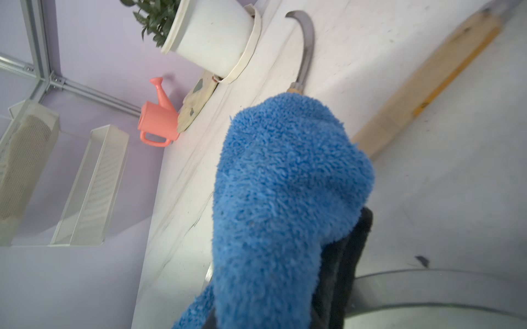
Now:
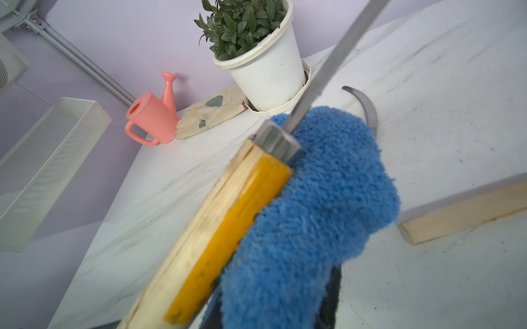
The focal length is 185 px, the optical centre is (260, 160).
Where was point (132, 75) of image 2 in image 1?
[135, 92]
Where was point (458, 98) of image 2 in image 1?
out of view
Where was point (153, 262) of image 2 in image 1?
[177, 234]
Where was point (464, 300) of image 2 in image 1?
[381, 198]
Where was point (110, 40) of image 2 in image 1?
[105, 70]
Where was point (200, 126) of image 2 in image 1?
[191, 114]
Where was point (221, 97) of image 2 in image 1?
[201, 80]
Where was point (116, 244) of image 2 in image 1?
[159, 228]
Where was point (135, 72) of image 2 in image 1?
[135, 89]
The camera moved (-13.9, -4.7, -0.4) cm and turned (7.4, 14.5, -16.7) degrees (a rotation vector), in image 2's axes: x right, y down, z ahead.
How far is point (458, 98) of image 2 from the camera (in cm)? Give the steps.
Same point in image 1: out of view, so can't triangulate
Depth by eye: about 25.1 cm
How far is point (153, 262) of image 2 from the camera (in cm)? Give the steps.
Same point in image 1: (177, 234)
Lens distortion: small, but non-square pixels can throw off triangulation
Depth by eye: about 35.9 cm
